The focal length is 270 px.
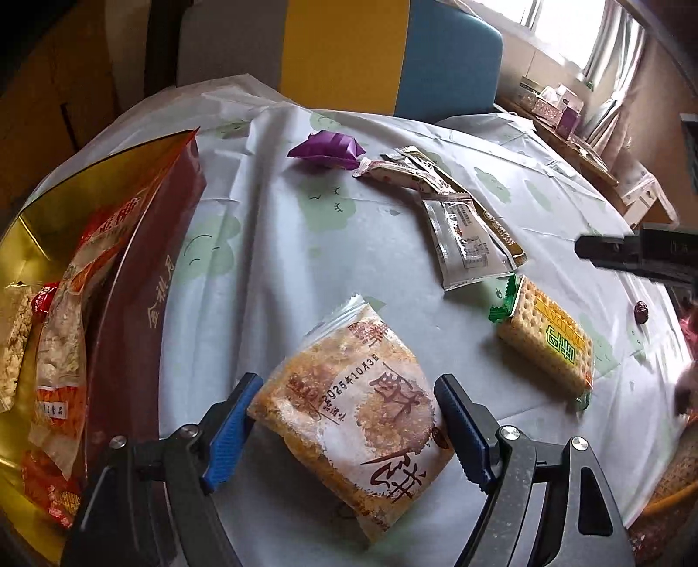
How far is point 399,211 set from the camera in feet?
0.636

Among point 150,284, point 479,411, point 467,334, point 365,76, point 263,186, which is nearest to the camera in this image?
point 479,411

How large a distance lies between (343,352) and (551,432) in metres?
0.142

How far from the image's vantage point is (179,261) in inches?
5.62

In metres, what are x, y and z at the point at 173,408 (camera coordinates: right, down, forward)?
(-0.081, 0.049, 0.100)

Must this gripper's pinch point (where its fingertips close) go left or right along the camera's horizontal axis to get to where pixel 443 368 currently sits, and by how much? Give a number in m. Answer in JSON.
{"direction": "right", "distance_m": 0.051}

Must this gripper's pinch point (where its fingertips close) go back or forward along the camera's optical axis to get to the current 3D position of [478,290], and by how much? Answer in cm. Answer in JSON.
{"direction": "forward", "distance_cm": 3.4}

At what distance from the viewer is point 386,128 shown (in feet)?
0.885

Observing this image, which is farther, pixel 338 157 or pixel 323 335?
pixel 338 157

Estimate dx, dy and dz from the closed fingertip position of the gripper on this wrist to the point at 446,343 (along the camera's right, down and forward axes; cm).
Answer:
(5.6, -1.3, 1.0)

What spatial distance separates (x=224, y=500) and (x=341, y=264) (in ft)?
0.460

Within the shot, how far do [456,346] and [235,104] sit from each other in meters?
0.481

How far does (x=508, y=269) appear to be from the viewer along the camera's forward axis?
169mm

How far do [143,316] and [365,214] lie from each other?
0.155m

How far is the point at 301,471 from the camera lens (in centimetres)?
9.6

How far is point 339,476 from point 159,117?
1.782 ft

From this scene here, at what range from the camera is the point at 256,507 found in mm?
84

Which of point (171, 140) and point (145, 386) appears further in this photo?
point (171, 140)

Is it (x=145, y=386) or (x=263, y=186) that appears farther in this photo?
(x=263, y=186)

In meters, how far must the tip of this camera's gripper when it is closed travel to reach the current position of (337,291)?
0.045

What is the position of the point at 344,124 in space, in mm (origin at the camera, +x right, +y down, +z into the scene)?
(-2, -219, 274)

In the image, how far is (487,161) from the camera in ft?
0.974

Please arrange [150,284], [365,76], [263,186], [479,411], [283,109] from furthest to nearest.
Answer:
[365,76] → [283,109] → [263,186] → [150,284] → [479,411]

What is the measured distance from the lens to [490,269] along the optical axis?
15.5 centimetres

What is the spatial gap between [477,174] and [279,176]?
227mm

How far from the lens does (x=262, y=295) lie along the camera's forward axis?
137 mm

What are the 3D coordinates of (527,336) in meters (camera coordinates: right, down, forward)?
(0.107, 0.020, 0.131)
